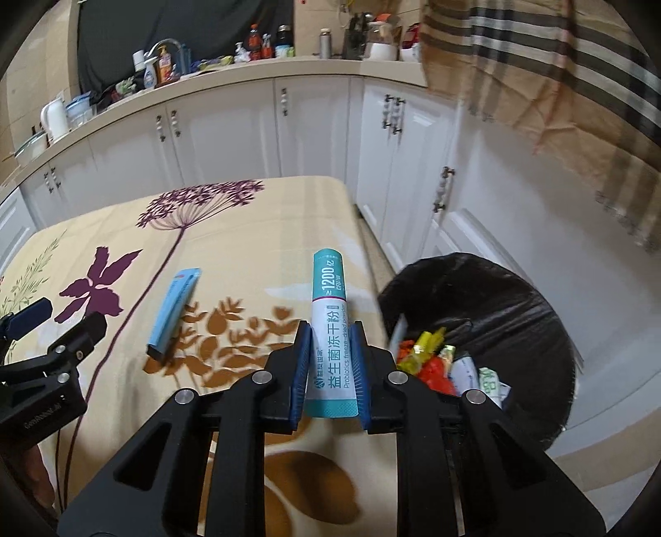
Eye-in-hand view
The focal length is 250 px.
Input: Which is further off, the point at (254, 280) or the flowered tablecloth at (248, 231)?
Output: The flowered tablecloth at (248, 231).
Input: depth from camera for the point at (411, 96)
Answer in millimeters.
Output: 557 mm.
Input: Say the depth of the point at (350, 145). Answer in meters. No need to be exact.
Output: 1.02 m.
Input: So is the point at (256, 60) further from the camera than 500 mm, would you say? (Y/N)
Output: Y.
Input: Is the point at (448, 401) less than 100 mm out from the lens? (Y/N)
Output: Y.
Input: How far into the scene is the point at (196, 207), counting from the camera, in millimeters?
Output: 263 mm.
